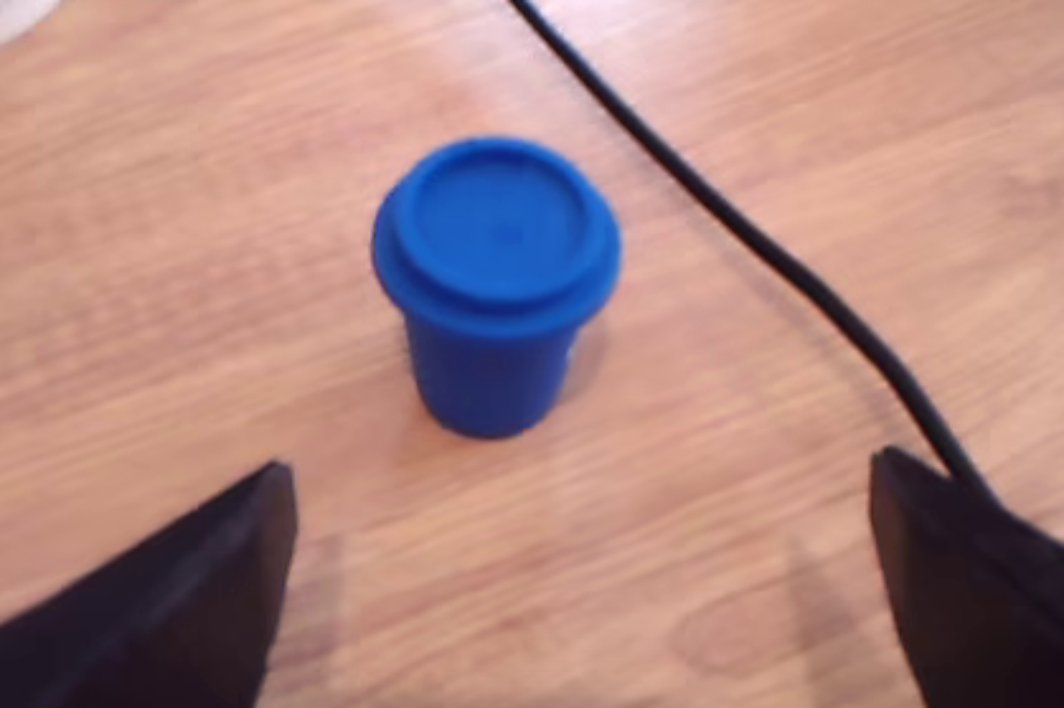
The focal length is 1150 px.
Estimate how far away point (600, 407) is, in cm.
19.3
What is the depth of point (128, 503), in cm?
17.4
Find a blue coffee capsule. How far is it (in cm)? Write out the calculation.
Position in the image: (496, 275)
Opposite edges: (405, 318), (620, 239)
Apparent size = sqrt((620 - 405)^2 + (318 - 239)^2) = 229 px
Physical size ≈ 3.2 cm
Distance = focal length * physical size / apparent size = 1150 * 3.2 / 229 = 16.1 cm
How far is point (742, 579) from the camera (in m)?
0.174
